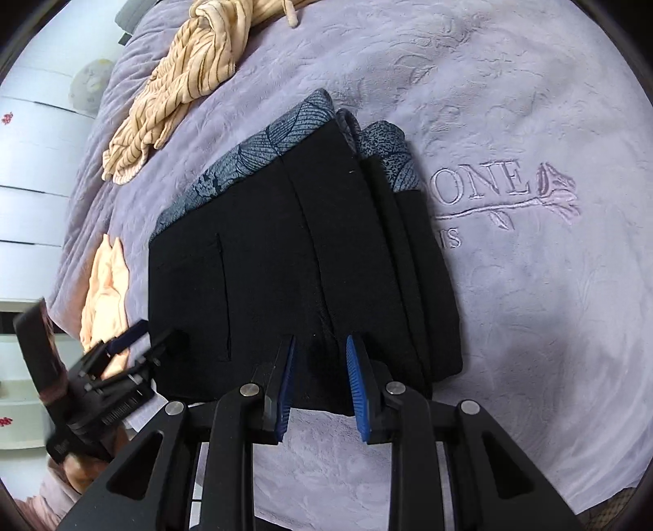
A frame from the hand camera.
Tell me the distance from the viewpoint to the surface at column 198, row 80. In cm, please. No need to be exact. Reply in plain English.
From the lens, the surface at column 198, row 80 is about 27 cm away.

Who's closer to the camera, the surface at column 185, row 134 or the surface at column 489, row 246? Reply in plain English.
Of the two, the surface at column 185, row 134 and the surface at column 489, row 246, the one nearest the camera is the surface at column 489, row 246.

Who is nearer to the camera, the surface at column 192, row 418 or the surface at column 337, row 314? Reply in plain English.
The surface at column 192, row 418 and the surface at column 337, row 314 differ in depth, and the closer of them is the surface at column 192, row 418.

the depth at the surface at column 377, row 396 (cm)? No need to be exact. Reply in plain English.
Measured from the camera, the surface at column 377, row 396 is 8 cm away.

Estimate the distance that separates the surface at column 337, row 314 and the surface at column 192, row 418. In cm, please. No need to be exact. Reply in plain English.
In the real scene, the surface at column 337, row 314 and the surface at column 192, row 418 are separated by 9 cm, point to point.

